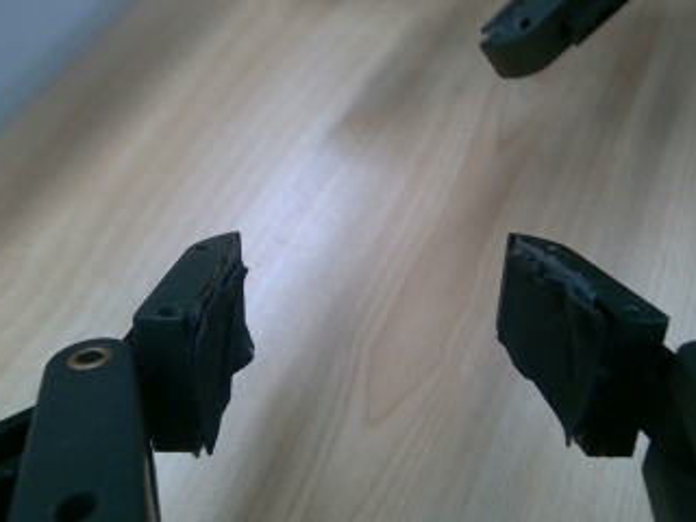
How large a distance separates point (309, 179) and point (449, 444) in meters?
0.11

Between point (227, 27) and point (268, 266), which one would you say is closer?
point (268, 266)

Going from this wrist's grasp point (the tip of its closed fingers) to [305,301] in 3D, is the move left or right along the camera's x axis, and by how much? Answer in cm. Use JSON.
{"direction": "left", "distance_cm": 2.0}

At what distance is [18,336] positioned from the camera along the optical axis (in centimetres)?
14.7

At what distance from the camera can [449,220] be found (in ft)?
0.61

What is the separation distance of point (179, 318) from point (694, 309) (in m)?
0.20

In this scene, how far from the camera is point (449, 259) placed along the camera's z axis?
7.07 inches

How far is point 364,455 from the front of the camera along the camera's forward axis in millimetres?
147

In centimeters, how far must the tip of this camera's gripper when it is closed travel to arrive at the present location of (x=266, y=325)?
6.1

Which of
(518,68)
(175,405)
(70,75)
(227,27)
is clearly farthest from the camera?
(227,27)

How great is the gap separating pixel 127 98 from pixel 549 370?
7.39 inches

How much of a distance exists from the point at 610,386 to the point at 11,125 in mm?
216

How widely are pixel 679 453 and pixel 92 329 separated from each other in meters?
0.15

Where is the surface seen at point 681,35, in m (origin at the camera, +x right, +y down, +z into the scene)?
(0.175, -0.118, 0.254)

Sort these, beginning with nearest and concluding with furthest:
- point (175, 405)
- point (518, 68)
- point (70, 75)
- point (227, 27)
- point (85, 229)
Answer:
point (175, 405), point (518, 68), point (85, 229), point (70, 75), point (227, 27)

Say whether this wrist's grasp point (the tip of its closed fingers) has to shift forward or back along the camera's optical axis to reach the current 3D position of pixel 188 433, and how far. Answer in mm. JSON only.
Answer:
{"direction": "back", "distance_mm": 37}

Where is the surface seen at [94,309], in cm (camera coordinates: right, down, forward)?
(-8.5, 1.6, 15.4)

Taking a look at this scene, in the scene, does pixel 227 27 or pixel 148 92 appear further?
pixel 227 27

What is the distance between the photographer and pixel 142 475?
5.0cm

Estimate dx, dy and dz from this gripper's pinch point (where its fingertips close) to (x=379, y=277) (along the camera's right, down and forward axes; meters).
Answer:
(0.007, 0.004, 0.061)

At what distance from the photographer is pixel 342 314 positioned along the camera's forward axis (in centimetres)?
16.5

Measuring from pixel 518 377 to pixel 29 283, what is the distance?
6.69 inches

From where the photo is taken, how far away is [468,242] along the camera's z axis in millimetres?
184

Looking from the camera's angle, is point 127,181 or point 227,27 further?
point 227,27

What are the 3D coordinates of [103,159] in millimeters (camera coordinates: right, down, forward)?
(-95, -39, 179)

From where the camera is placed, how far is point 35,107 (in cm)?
18.5

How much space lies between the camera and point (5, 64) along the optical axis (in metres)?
0.18
